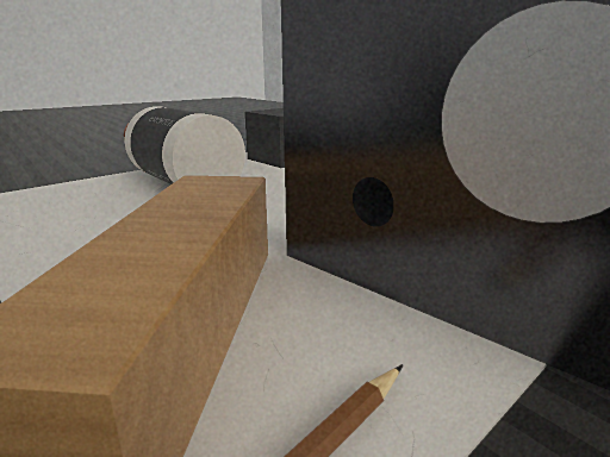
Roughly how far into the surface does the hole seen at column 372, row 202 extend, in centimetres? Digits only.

1.8

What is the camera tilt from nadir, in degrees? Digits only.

69

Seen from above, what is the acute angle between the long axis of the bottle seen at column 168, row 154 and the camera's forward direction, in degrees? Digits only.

41

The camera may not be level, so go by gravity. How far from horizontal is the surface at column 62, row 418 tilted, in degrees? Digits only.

90

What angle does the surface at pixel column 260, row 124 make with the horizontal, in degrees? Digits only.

90

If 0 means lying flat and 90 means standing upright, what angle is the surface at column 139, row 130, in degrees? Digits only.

59

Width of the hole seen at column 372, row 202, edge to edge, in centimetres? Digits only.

1.9

